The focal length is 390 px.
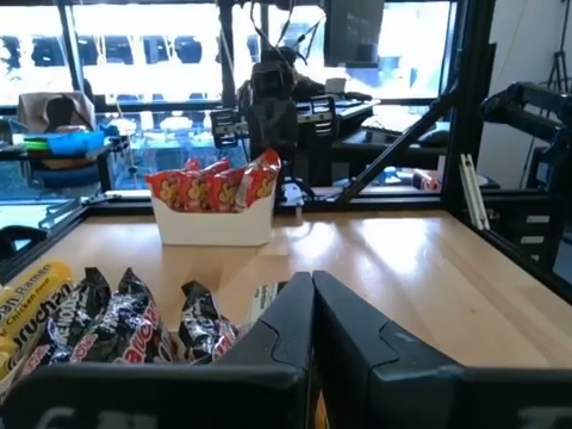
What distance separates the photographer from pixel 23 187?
10.671 ft

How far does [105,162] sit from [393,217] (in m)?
1.931

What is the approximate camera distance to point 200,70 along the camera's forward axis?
321.7cm

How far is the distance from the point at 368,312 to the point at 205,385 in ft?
0.165

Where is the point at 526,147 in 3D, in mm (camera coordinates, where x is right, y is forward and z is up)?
(2071, 3387, 581)

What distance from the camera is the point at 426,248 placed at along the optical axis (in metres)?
0.620

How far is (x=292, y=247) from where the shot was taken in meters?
0.624

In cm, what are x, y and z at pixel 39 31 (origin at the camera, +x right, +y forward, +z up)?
(-202.4, 308.3, 150.3)

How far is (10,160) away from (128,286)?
203.1 centimetres

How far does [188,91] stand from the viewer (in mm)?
3255

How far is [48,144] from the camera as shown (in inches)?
72.20

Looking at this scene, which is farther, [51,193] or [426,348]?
[51,193]

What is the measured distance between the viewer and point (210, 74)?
126.94 inches

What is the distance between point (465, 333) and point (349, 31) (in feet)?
3.716

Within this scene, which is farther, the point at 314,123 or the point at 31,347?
the point at 314,123

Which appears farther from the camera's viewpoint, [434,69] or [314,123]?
[434,69]

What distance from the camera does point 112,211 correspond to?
2.493 ft

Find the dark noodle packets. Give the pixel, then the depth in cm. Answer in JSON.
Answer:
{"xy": [128, 324], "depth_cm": 23.9}
